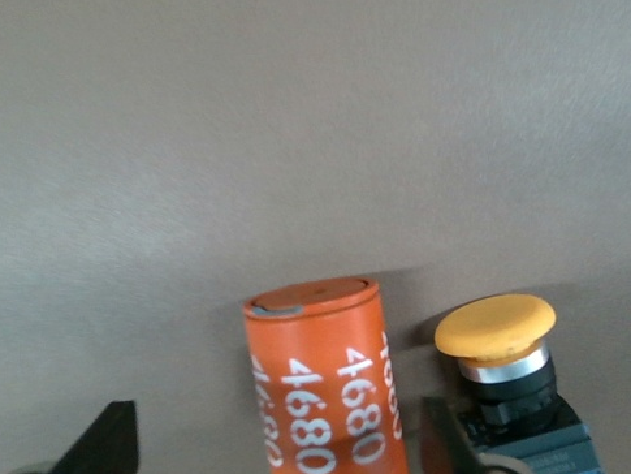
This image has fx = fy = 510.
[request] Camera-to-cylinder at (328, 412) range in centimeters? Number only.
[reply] 15.0
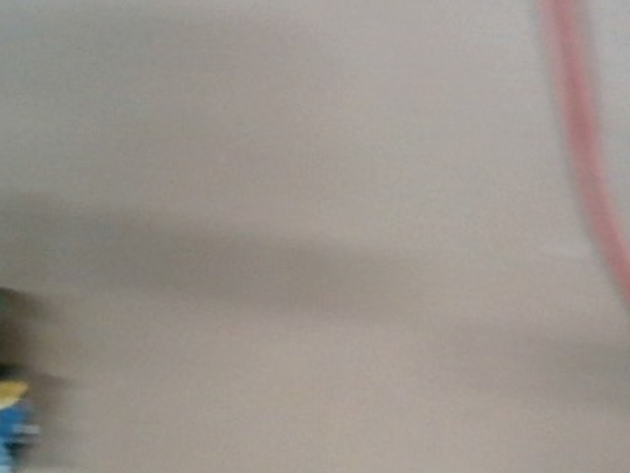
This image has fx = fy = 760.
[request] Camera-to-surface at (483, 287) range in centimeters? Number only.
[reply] 31.2
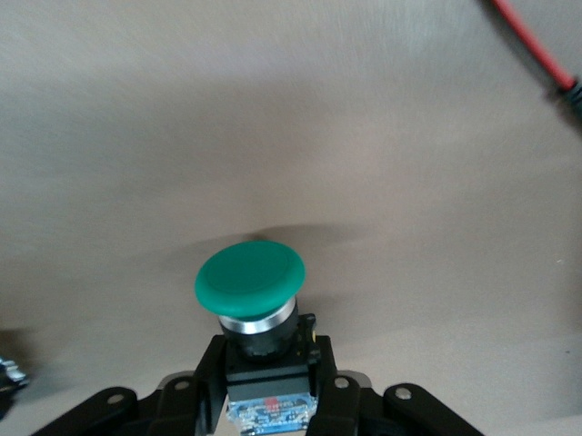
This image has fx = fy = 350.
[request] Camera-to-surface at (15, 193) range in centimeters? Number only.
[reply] 13.4
